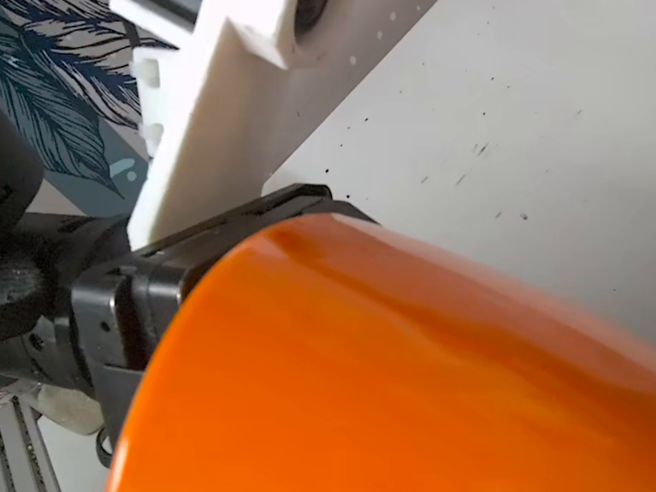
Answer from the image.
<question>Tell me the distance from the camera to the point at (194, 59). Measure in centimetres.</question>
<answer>Roughly 14.4 cm</answer>
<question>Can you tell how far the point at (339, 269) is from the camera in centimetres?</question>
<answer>Roughly 8.4 cm</answer>
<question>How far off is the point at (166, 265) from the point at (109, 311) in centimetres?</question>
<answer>Roughly 1.6 cm</answer>
